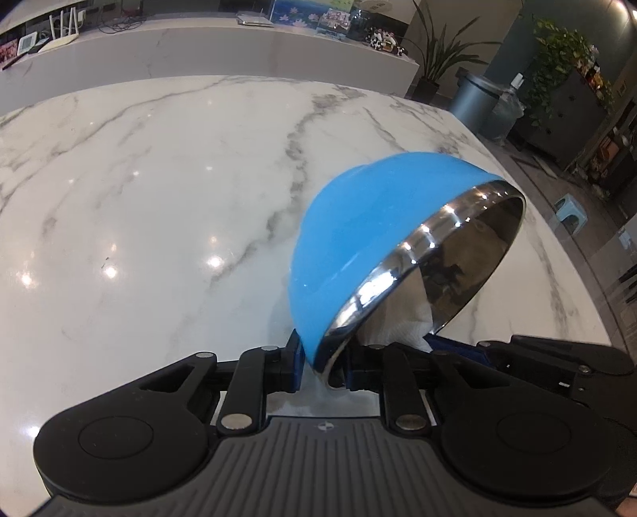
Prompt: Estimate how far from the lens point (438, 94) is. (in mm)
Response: 1639 mm

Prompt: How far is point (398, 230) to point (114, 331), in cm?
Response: 16.0 cm

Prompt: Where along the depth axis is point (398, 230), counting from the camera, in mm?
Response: 81 mm

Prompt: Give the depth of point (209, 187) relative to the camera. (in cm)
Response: 21.9 cm

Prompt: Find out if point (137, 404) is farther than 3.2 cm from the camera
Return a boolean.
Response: true

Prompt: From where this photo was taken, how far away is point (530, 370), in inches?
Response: 4.8 in

